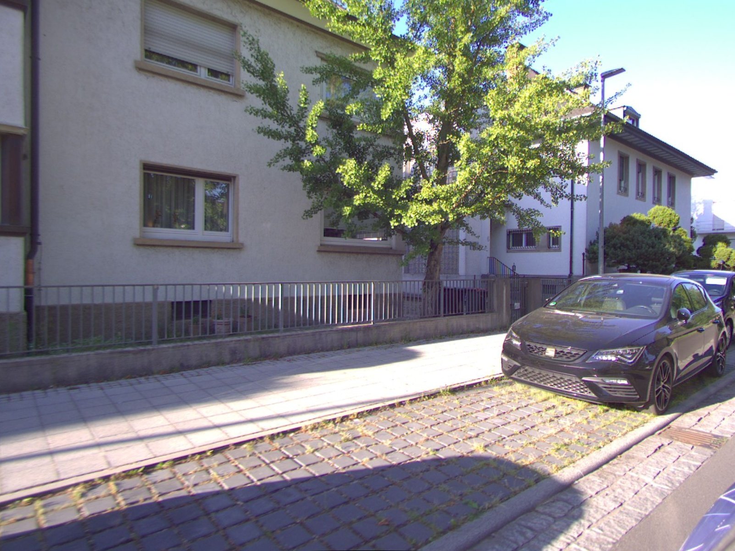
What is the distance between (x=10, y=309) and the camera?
257 inches

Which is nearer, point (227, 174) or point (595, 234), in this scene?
point (227, 174)

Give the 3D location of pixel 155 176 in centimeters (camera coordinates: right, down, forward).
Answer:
(-419, -188, 899)

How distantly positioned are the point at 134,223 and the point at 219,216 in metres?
1.92

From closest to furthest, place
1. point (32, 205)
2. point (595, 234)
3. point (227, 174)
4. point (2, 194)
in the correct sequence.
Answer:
point (2, 194) → point (32, 205) → point (227, 174) → point (595, 234)

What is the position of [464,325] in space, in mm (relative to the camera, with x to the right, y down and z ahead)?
(2049, 1015, 9688)

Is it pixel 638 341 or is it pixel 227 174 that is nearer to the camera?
pixel 638 341

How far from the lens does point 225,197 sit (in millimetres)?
9927

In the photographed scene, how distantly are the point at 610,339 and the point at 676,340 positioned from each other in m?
0.89

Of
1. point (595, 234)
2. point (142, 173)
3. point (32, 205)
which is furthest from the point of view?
point (595, 234)

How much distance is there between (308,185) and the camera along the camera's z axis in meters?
9.02

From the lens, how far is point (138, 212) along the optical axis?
27.3 ft

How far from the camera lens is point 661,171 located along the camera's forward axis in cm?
2592

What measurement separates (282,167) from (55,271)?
4358mm

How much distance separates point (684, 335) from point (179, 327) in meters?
7.99

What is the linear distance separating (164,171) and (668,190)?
91.0ft

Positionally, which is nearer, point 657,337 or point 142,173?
point 657,337

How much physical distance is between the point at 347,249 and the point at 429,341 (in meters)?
3.80

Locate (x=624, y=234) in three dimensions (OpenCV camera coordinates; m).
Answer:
(10.46, -1.59, 18.56)

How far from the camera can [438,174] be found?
9.68 m

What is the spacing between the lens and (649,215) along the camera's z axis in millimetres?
19710

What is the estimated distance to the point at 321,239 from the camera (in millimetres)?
11071

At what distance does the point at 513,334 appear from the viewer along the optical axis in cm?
557
